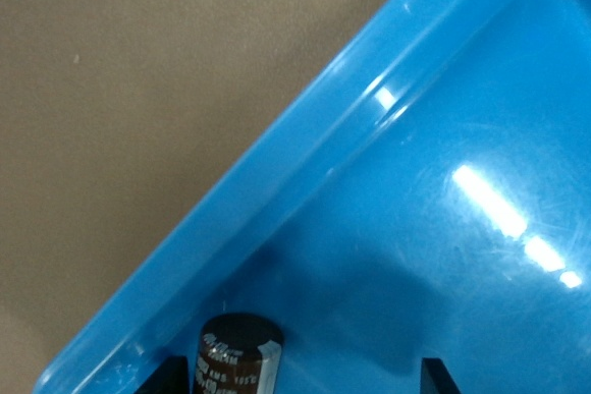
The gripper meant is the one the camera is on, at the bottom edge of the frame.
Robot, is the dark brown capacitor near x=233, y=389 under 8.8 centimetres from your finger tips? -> yes
